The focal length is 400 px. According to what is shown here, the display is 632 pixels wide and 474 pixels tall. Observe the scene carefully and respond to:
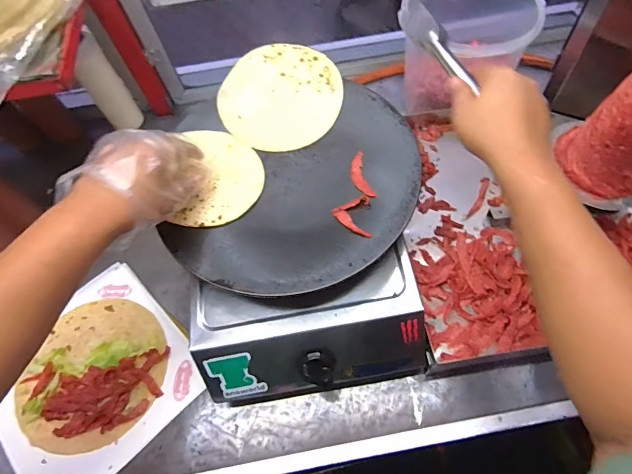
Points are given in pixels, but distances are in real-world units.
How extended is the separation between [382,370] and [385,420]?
0.075m

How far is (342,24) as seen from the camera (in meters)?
2.147

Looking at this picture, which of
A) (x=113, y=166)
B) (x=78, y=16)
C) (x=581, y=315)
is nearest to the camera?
(x=581, y=315)

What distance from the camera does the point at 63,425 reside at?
54.1 centimetres

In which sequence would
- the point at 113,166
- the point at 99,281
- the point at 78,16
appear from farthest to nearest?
the point at 99,281
the point at 78,16
the point at 113,166

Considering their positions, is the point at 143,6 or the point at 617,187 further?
the point at 143,6

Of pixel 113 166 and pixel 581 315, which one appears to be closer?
pixel 581 315

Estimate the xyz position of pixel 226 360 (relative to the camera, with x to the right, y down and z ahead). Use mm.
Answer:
(-105, 148, 470)

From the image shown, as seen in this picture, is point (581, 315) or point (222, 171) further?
point (222, 171)

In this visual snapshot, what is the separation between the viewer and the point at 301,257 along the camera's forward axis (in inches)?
18.13

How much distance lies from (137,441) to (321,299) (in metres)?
0.310

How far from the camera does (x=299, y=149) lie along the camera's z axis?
55.1 cm

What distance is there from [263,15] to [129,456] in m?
2.237

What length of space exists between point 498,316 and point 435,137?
1.077 feet

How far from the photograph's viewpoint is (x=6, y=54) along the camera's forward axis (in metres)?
0.463

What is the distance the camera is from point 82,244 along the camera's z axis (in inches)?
14.68

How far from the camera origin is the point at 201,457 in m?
0.507

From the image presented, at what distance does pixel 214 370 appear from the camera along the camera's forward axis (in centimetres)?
47.2

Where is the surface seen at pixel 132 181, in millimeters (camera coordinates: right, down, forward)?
(-174, -52, 394)

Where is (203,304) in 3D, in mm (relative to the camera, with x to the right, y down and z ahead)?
(-135, 83, 489)

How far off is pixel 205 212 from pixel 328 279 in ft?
0.592

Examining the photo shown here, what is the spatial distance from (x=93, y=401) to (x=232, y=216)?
1.053ft

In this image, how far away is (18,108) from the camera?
0.837 metres
